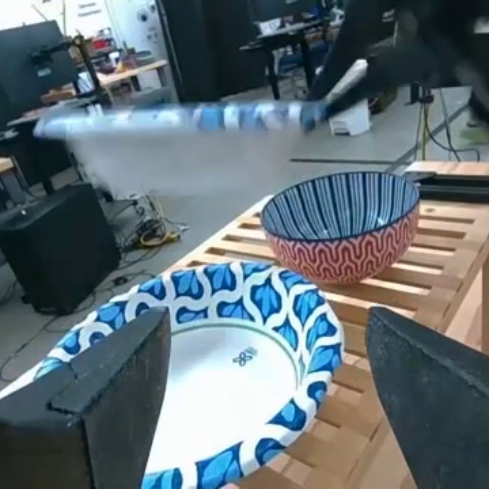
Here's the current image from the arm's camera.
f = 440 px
end effector to the wide blue-patterned bowl near [257, 332] axial (meters): 0.17
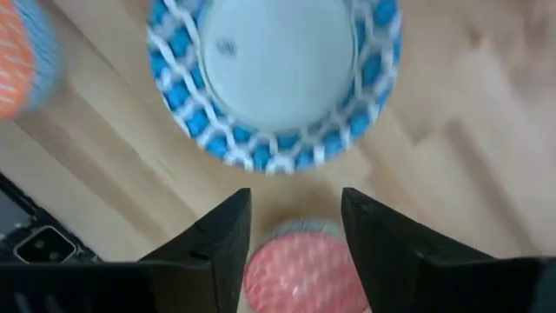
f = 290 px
end effector to the wide blue-patterned bowl near [274, 69] axial (meters): 0.16
